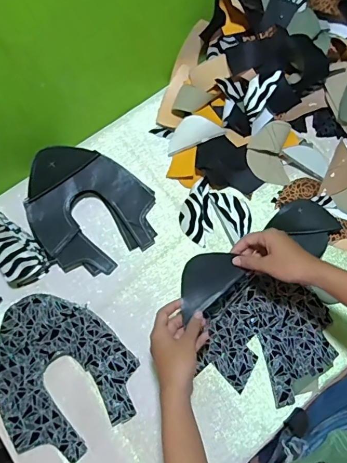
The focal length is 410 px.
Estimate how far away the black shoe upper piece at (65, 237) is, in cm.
68.7
